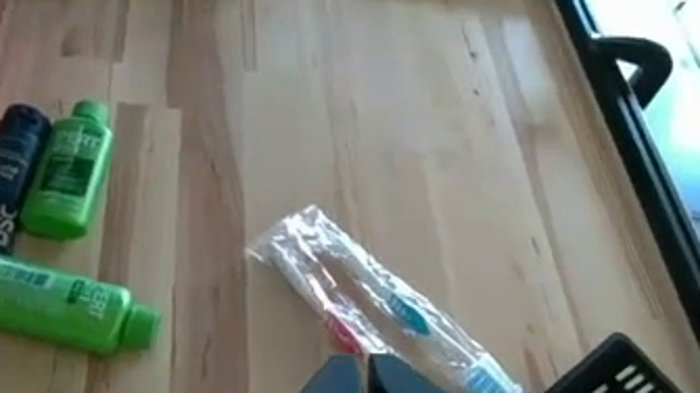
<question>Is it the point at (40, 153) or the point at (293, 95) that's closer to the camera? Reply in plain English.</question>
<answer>In the comparison between the point at (40, 153) and the point at (293, 95), the closer to the camera is the point at (40, 153).</answer>
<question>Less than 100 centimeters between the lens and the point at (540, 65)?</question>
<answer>yes</answer>
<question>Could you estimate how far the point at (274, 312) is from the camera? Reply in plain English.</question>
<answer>The depth of the point at (274, 312) is 40.1 centimeters.</answer>
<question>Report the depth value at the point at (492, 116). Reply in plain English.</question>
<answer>The scene depth at the point at (492, 116) is 57.1 centimeters.</answer>
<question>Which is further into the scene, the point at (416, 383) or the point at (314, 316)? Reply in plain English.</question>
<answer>As for the point at (416, 383) and the point at (314, 316), the farther away is the point at (314, 316).</answer>
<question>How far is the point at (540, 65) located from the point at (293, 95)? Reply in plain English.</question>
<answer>A string stretched from the point at (540, 65) to the point at (293, 95) would measure 24.3 centimeters.</answer>
